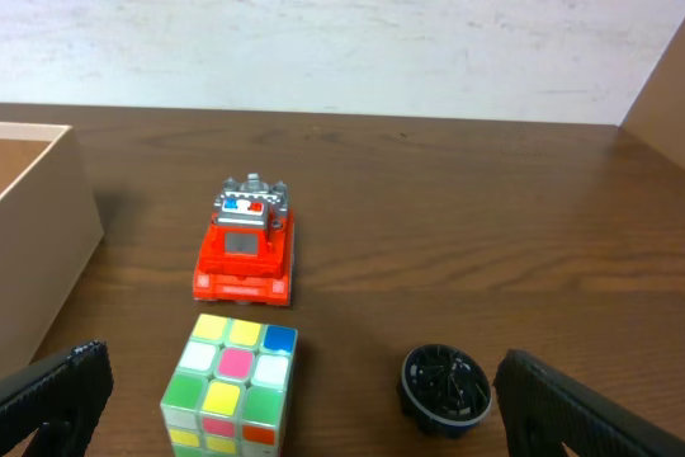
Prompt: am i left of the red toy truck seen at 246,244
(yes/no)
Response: No

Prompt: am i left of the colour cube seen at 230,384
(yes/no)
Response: No

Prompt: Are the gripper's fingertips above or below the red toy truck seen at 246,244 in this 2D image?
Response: Below

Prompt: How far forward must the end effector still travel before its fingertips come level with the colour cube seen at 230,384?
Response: 0.075 m

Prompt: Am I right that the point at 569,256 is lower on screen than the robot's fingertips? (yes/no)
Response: No

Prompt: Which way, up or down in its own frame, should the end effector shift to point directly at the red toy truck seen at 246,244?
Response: Down

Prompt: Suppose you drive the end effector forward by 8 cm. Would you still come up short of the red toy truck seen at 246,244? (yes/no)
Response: Yes

